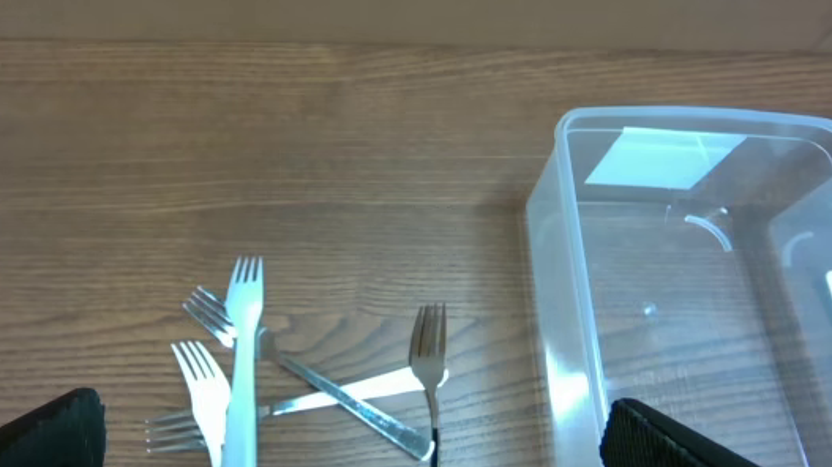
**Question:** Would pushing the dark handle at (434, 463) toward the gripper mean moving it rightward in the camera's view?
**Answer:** no

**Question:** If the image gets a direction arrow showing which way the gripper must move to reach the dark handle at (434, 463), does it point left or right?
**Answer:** right

